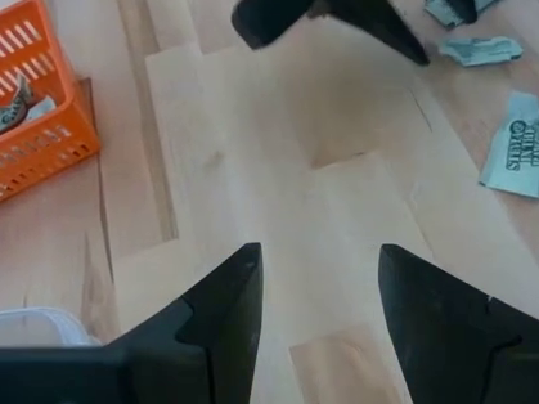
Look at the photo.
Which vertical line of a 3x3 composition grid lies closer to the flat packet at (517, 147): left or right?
Right.
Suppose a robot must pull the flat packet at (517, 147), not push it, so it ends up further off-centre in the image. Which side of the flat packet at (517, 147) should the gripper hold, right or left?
Right.
